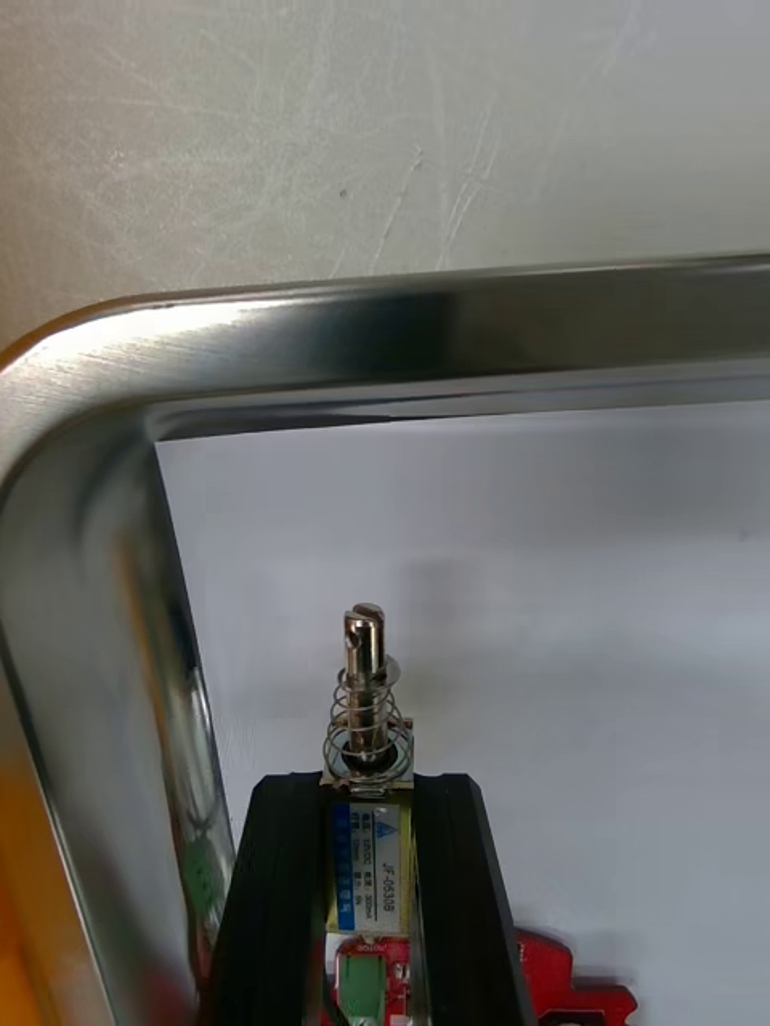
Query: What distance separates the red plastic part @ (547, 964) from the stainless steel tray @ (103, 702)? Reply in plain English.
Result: approx 11.9 cm
